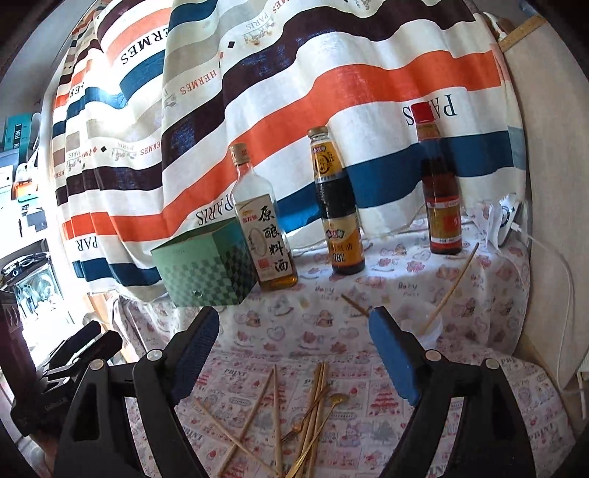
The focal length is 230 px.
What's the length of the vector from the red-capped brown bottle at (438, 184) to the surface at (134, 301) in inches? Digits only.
30.2

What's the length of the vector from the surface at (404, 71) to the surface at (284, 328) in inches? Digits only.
20.1

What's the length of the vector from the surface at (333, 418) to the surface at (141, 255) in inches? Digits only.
20.7

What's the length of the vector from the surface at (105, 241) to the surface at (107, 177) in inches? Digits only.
6.6

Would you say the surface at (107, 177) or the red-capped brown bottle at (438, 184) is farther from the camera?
surface at (107, 177)

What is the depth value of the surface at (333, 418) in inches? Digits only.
9.9

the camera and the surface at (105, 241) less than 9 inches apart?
No.

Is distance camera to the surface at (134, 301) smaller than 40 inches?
Yes.

